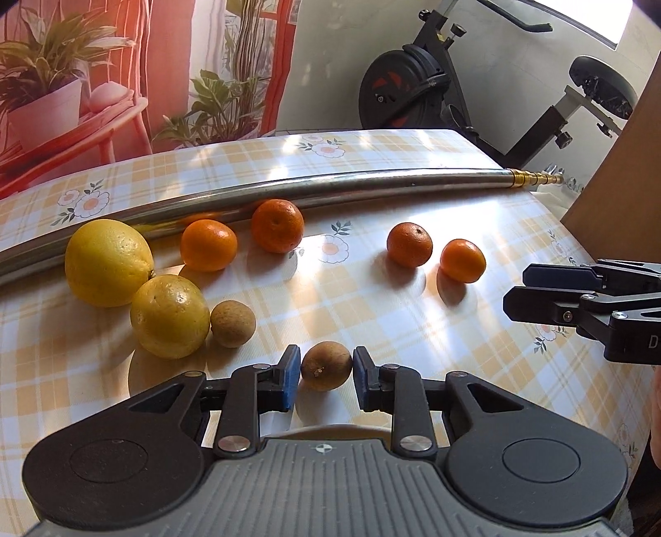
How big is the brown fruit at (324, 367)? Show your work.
Physical span ≈ 2.6 cm
Opposite edges: (307, 385), (345, 347)
Span in pixels = √((345 − 307)² + (385 − 347)²) = 54 px
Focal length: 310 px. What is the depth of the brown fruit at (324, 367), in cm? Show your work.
Distance from the camera = focal length × physical span ÷ span in pixels = 310 × 2.6 ÷ 54 = 14.9 cm
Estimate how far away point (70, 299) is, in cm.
16.4
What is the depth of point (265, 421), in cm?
15.4
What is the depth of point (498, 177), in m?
0.366
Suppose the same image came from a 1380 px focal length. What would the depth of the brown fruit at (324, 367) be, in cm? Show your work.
Distance from the camera = focal length × physical span ÷ span in pixels = 1380 × 2.6 ÷ 54 = 66.4 cm
